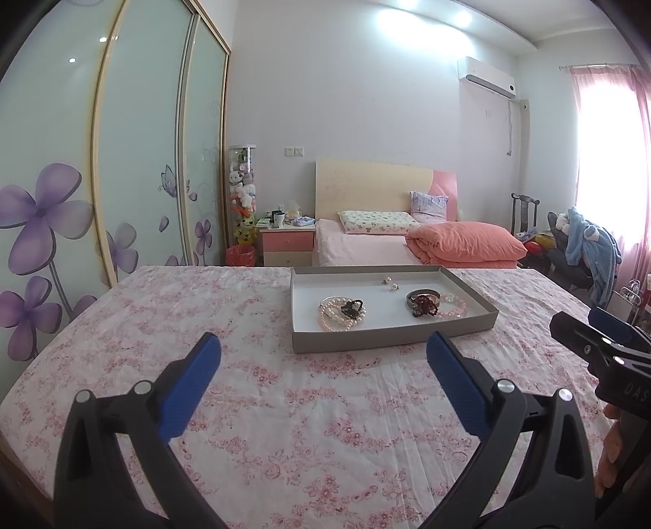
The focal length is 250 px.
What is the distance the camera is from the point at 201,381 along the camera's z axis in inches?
3.22

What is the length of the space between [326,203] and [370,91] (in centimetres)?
120.9

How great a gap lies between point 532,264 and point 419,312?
2275 mm

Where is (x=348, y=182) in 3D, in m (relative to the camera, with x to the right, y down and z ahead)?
(0.216, -0.762, 2.203)

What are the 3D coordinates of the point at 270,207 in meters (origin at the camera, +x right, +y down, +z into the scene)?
(-0.514, -0.553, 2.295)

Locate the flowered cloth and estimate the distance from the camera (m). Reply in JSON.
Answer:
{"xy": [285, 407], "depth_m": 0.221}

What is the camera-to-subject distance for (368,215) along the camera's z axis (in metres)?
2.078

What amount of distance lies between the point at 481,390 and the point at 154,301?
49.0cm

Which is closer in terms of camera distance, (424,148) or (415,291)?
(415,291)

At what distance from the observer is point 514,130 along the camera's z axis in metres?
2.108

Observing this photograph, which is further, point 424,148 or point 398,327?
point 424,148

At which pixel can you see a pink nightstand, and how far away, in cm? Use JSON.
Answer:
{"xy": [287, 242], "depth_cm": 207.2}

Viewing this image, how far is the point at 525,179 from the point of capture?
7.371 ft

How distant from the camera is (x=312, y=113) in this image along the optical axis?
6.573 ft

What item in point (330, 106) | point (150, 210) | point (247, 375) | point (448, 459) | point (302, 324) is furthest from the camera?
point (330, 106)

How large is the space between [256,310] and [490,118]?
3.192 m

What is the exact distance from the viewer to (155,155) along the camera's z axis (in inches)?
40.32

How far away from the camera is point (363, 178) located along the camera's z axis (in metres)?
2.202

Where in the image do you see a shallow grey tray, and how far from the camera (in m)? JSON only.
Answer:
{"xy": [391, 340], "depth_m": 0.308}

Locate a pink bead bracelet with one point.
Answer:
(455, 306)

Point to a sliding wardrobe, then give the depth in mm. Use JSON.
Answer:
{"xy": [122, 163], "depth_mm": 763}

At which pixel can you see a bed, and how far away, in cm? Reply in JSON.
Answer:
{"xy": [366, 244], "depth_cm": 169.2}

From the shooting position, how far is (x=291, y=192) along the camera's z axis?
89.10 inches
